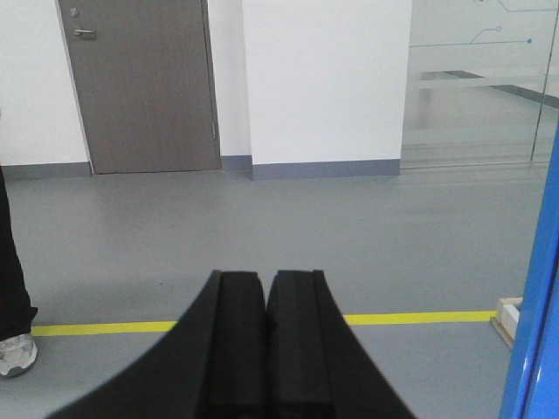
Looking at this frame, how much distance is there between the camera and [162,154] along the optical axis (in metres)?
3.03

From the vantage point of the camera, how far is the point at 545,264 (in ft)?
1.88

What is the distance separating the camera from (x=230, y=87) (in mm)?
2848

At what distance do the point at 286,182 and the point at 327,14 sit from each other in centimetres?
101.9

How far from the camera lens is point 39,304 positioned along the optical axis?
1664mm

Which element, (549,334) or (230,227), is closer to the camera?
(549,334)

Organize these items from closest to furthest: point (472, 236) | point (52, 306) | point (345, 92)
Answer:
point (52, 306) → point (472, 236) → point (345, 92)

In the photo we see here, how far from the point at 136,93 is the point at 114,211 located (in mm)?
867

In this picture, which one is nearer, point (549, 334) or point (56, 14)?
point (549, 334)

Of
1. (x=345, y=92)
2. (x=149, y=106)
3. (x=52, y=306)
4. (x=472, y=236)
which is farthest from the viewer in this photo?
(x=149, y=106)

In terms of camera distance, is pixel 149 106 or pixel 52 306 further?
pixel 149 106

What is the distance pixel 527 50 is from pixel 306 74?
4.494 feet

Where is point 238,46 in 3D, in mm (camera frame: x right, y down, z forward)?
(-195, -919, 2754)

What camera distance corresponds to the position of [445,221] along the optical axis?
7.070ft

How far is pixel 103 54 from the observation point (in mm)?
2790

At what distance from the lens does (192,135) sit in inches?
117.09

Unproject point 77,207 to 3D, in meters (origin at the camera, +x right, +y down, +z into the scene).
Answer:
(-1.130, 0.097, 2.566)

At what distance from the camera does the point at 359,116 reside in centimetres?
267.1

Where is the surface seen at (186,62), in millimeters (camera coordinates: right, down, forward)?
(-530, -831, 2795)

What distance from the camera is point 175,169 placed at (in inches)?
120.90

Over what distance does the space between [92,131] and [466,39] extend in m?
2.48

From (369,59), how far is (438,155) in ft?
2.72

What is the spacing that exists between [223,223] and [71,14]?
66.09 inches
